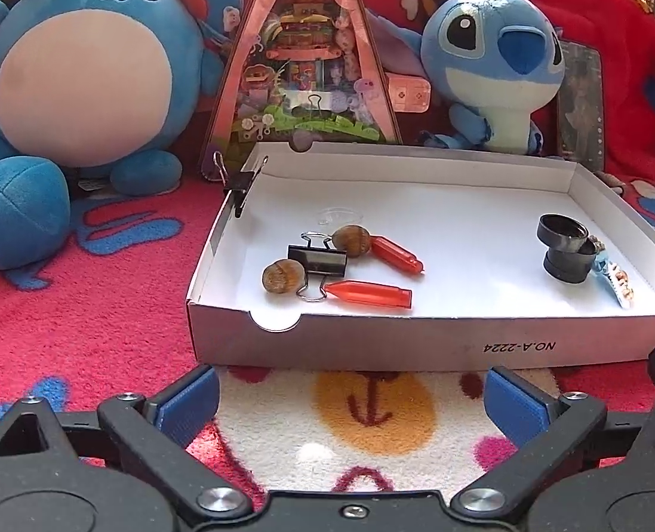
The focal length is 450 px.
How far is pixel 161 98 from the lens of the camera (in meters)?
0.32

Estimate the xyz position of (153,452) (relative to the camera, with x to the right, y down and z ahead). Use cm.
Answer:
(-3.2, 3.4, 7.3)

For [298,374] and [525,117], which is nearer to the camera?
[298,374]

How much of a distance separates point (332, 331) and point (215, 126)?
0.25 meters

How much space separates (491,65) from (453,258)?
0.19 metres

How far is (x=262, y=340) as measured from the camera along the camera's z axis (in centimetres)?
18.6

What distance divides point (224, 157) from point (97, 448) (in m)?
0.32

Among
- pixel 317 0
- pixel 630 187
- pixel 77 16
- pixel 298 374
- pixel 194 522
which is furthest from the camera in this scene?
pixel 630 187

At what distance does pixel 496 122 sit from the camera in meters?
0.38

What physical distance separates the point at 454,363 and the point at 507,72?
0.897ft

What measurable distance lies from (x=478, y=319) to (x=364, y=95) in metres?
0.24

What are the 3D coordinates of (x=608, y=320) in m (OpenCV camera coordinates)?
(0.135, 0.027, 0.183)

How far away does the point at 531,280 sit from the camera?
0.27 meters

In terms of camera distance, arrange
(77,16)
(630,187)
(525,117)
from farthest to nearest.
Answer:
(630,187)
(525,117)
(77,16)

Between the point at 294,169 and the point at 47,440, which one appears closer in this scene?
the point at 47,440

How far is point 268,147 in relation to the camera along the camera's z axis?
36.9cm

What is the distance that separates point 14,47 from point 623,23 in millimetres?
639

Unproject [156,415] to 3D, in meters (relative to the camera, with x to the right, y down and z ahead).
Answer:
(-0.042, 0.036, 0.099)

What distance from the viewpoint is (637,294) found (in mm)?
255

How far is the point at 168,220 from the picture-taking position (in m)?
0.31

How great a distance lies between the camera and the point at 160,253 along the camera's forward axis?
27.4 centimetres

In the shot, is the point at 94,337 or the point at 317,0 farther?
the point at 317,0

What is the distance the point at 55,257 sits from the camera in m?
0.26
